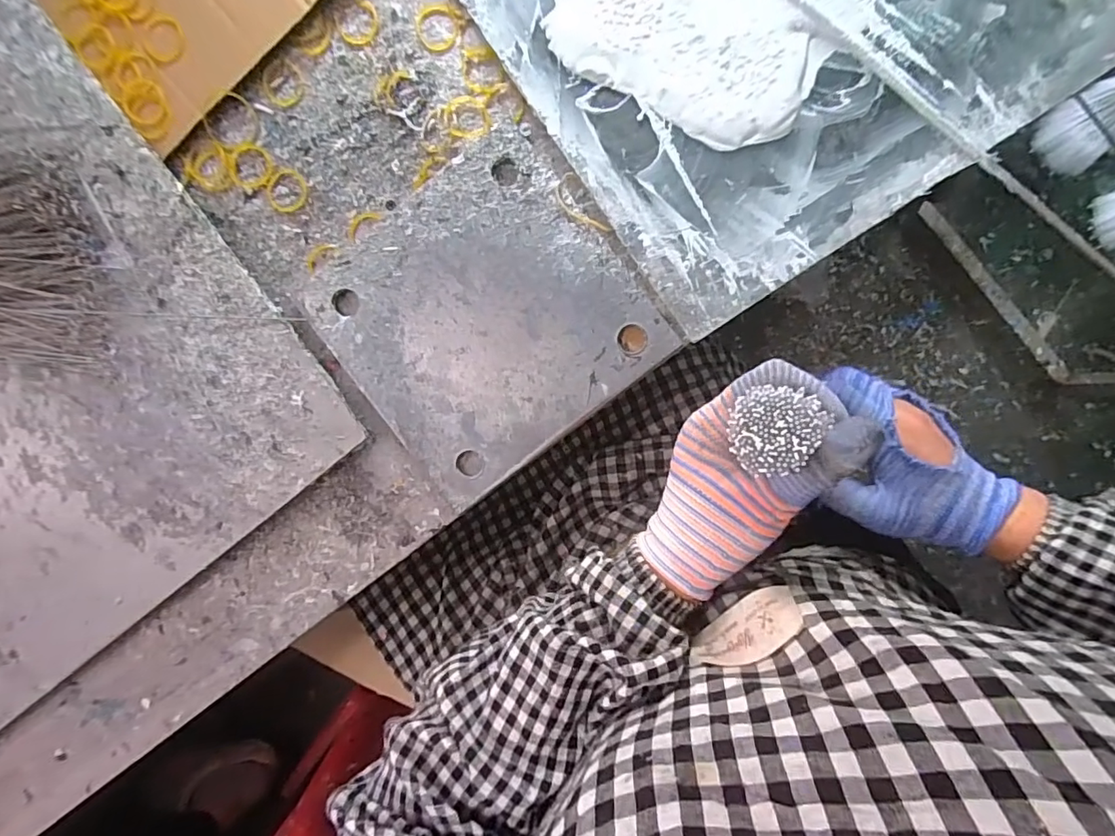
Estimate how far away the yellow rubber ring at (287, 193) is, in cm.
36.1
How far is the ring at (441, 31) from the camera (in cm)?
35.1
